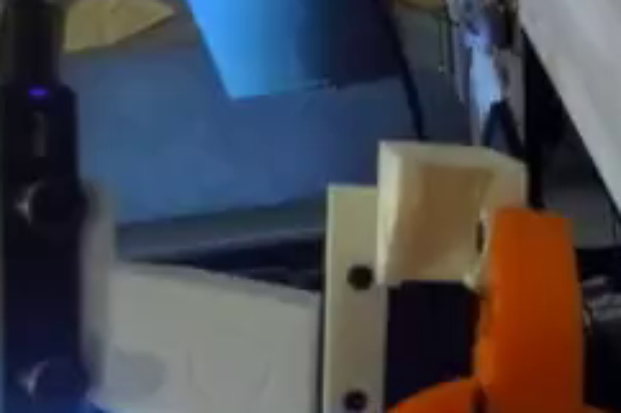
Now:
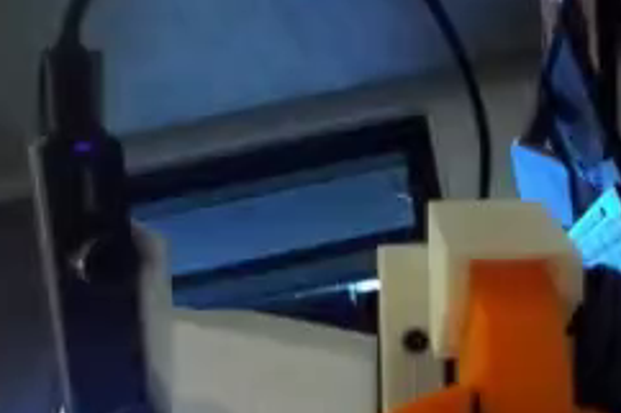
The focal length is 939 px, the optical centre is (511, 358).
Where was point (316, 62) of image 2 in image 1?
[250, 177]
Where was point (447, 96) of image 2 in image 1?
hidden
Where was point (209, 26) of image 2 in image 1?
[145, 136]
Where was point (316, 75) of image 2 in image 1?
[249, 189]
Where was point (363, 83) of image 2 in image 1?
[295, 200]
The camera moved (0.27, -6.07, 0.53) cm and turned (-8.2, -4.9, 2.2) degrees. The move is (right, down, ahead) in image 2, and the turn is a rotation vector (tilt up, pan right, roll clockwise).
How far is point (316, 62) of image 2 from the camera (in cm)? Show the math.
In image 1: (250, 177)
Lens distortion: small
Without the rotation = (250, 177) rotated by (8.2, 4.9, -2.2) degrees = (317, 47)
Shift in y = 47 - 62 = -15 px
Pixels from centre = 47 - 358 = -311 px
Depth = (focal length * move down - pixels from centre * move ahead) / shift = (939 * (-6.07) - (-311) * 0.53) / (-15) = (-5699.73 - (-164.83)) / (-15) = -5534.9 / (-15) = 369.0 cm
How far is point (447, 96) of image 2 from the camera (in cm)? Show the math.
In image 1: hidden, so can't triangulate
Depth by eye ≈ 387.6 cm
